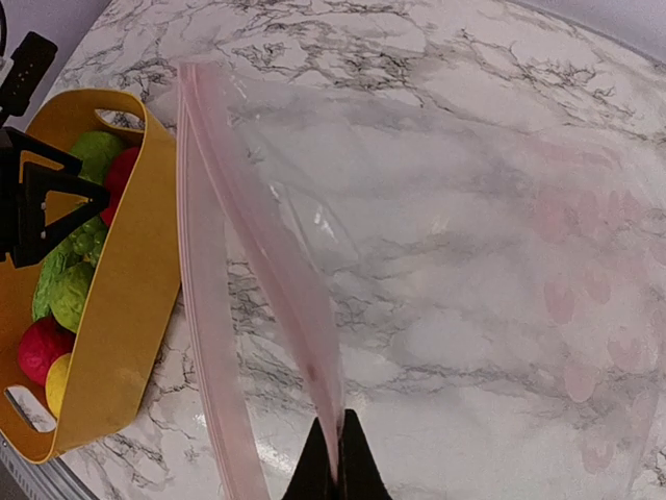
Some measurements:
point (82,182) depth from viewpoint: 208 mm
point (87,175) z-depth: 286 mm
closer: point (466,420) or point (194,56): Point (466,420)
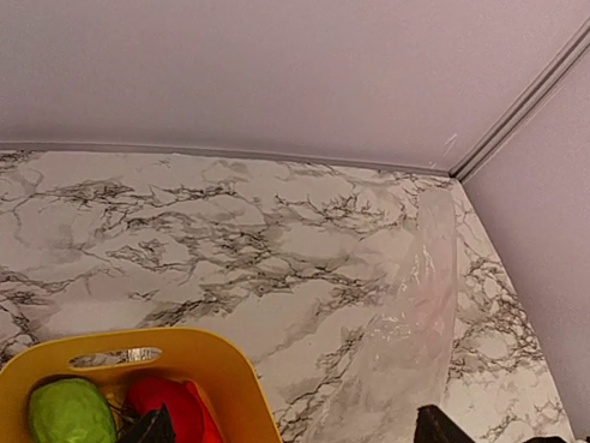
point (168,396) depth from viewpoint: 303 mm
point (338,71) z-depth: 553 mm
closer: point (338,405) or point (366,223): Point (338,405)
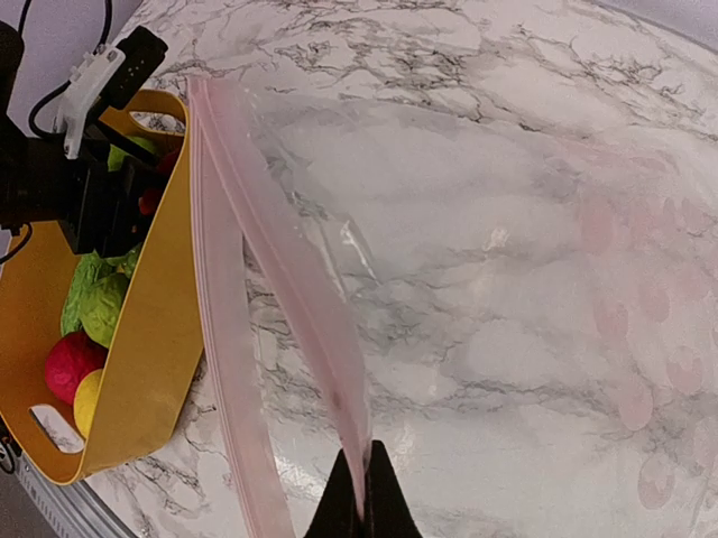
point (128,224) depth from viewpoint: 225 mm
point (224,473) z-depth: 285 mm
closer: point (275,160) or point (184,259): Point (184,259)
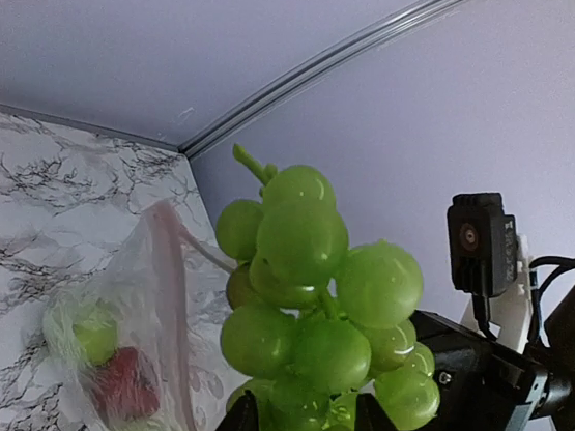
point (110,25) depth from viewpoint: 356 mm
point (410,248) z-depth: 582 mm
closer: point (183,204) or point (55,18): Point (55,18)
